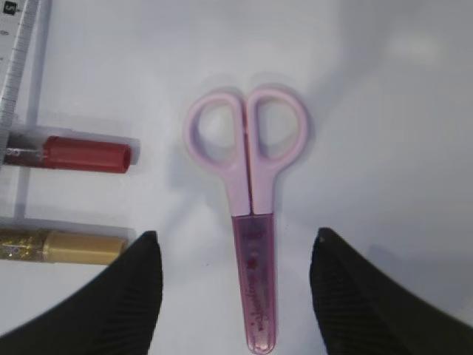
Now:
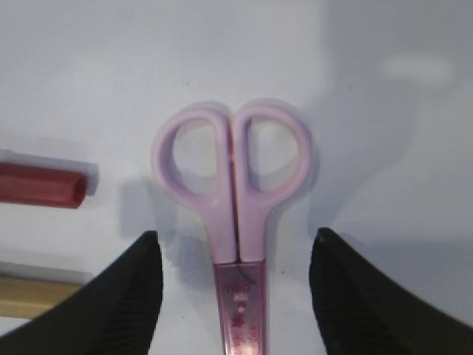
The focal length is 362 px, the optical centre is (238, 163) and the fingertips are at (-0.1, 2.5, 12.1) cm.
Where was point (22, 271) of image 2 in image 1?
[76, 229]
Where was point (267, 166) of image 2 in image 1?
[274, 137]
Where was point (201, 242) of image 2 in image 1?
[222, 200]
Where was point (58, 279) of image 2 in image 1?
[107, 235]
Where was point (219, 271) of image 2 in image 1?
[237, 222]
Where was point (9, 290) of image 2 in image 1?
[67, 241]
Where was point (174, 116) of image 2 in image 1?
[201, 98]
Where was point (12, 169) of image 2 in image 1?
[72, 143]
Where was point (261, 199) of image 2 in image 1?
[269, 163]
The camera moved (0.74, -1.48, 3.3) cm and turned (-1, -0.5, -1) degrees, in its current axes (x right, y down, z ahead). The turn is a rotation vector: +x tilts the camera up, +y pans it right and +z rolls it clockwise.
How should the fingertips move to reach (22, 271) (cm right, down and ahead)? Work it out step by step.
In image 1: (76, 229)
Lens distortion: small
With the camera's turn undone = (76, 229) rotated by (1, 0.5, 1) degrees = (79, 219)
Shift in x = 79 - 22 = 57 px
Pixels from centre = 79 - 238 = -159 px
Depth = (focal length * move right - pixels from centre * move ahead) / shift = (362 * 0.74 - (-159) * 3.3) / 57 = (267.88 - (-524.7)) / 57 = 792.58 / 57 = 13.9 cm
Right of the camera = (x - centre x) * depth / focal length = (22 - 238) * 13.9 / 362 = -8.3 cm
Down from the camera = (y - centre y) * depth / focal length = (271 - 163) * 13.9 / 362 = 4.1 cm
From the fingertips = (right, down, depth) - fingertips = (-8.3, 4.1, 13.9) - (-0.1, 2.5, 12.1) = (-8.2, 1.6, 1.8) cm
Between the fingers? no
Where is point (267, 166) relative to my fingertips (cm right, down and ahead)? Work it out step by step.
In image 1: (274, 137)
Lens distortion: small
With the camera's turn undone = (274, 137) rotated by (1, 0.5, 1) degrees = (278, 131)
Shift in y = 131 - 166 = -35 px
Pixels from centre = 131 - 163 = -32 px
Depth = (focal length * move down - pixels from centre * move ahead) / shift = (362 * (-1.48) - (-32) * 3.3) / (-35) = (-535.76 - (-105.6)) / (-35) = -430.16 / (-35) = 12.3 cm
Right of the camera = (x - centre x) * depth / focal length = (267 - 238) * 12.3 / 362 = 1.0 cm
Down from the camera = (y - centre y) * depth / focal length = (166 - 163) * 12.3 / 362 = 0.1 cm
From the fingertips = (right, down, depth) - fingertips = (1.0, 0.1, 12.3) - (-0.1, 2.5, 12.1) = (1.1, -2.4, 0.2) cm
Between the fingers? no
